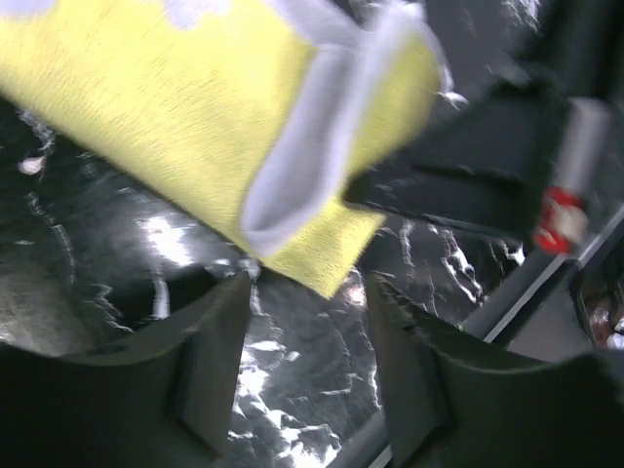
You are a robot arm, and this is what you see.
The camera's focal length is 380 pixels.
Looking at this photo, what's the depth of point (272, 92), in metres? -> 0.169 metres
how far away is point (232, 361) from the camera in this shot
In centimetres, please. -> 12.3 centimetres
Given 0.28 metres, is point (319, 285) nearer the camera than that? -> Yes
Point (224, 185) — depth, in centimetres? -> 16.4 centimetres
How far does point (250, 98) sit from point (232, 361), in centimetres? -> 10.9 centimetres
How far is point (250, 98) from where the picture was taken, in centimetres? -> 16.5 centimetres
